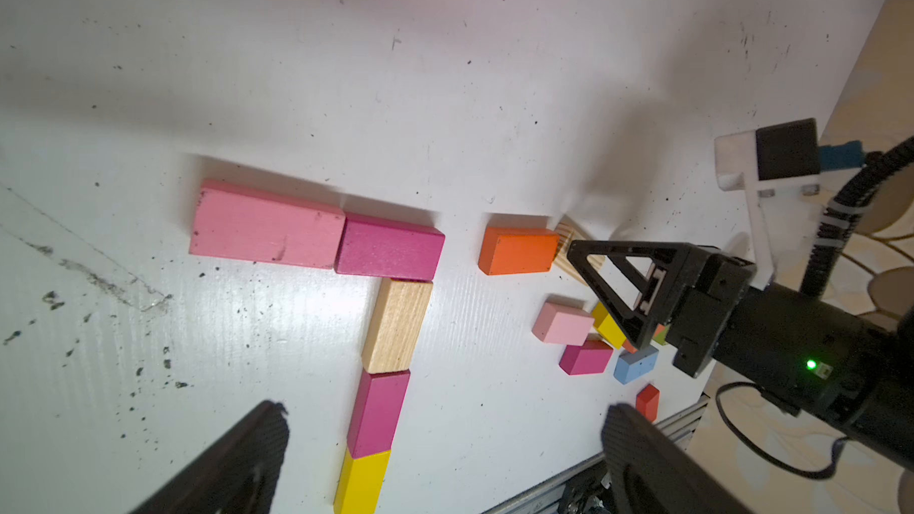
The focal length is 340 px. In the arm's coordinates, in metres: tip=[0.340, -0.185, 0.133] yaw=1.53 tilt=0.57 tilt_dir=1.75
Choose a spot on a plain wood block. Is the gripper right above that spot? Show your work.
Plain wood block: at (400, 303)
Spot straight below the gripper: (345, 271)
Offset right in the image ≈ 0.030 m
Offset up in the image ≈ -0.029 m
Image right, in the arm's axes = (cos(yaw), sin(yaw)) = (cos(1.53), sin(1.53)) = (0.041, 0.999)
Image up, in the arm's axes = (-sin(yaw), cos(yaw)) = (-0.999, 0.041)
Move = offset right · image right + offset up · image up = 0.030 · (0.041, 0.999) + (-0.029) · (-0.999, 0.041) = (0.030, 0.029) m
New position = tip + move = (0.340, -0.185) + (0.030, 0.029) = (0.370, -0.156) m
Distance to move = √(0.030² + 0.029²) = 0.042 m
Lined up (within 0.02 m)? 0.042 ≥ 0.02, so no
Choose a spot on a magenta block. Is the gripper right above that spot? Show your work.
Magenta block: at (390, 249)
Spot straight below the gripper: (345, 271)
Offset right in the image ≈ 0.026 m
Offset up in the image ≈ 0.006 m
Image right, in the arm's axes = (cos(yaw), sin(yaw)) = (cos(1.53), sin(1.53)) = (0.041, 0.999)
Image up, in the arm's axes = (-sin(yaw), cos(yaw)) = (-0.999, 0.041)
Move = offset right · image right + offset up · image up = 0.026 · (0.041, 0.999) + 0.006 · (-0.999, 0.041) = (-0.005, 0.026) m
New position = tip + move = (0.340, -0.185) + (-0.005, 0.026) = (0.335, -0.159) m
Distance to move = √((-0.005)² + 0.026²) = 0.026 m
Lined up (within 0.02 m)? 0.026 ≥ 0.02, so no
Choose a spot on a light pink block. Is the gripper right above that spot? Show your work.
Light pink block: at (564, 325)
Spot straight below the gripper: (345, 271)
Offset right in the image ≈ 0.180 m
Offset up in the image ≈ -0.096 m
Image right, in the arm's axes = (cos(yaw), sin(yaw)) = (cos(1.53), sin(1.53)) = (0.041, 0.999)
Image up, in the arm's axes = (-sin(yaw), cos(yaw)) = (-0.999, 0.041)
Move = offset right · image right + offset up · image up = 0.180 · (0.041, 0.999) + (-0.096) · (-0.999, 0.041) = (0.103, 0.176) m
New position = tip + move = (0.340, -0.185) + (0.103, 0.176) = (0.443, -0.009) m
Distance to move = √(0.103² + 0.176²) = 0.204 m
Lined up (within 0.02 m)? 0.204 ≥ 0.02, so no
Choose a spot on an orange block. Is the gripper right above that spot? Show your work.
Orange block: at (517, 249)
Spot straight below the gripper: (345, 271)
Offset right in the image ≈ 0.118 m
Offset up in the image ≈ -0.014 m (measured in the arm's xy plane; from this camera angle, the point appears above the landing spot)
Image right, in the arm's axes = (cos(yaw), sin(yaw)) = (cos(1.53), sin(1.53)) = (0.041, 0.999)
Image up, in the arm's axes = (-sin(yaw), cos(yaw)) = (-0.999, 0.041)
Move = offset right · image right + offset up · image up = 0.118 · (0.041, 0.999) + (-0.014) · (-0.999, 0.041) = (0.019, 0.117) m
New position = tip + move = (0.340, -0.185) + (0.019, 0.117) = (0.359, -0.068) m
Distance to move = √(0.019² + 0.117²) = 0.119 m
Lined up (within 0.02 m)? 0.119 ≥ 0.02, so no
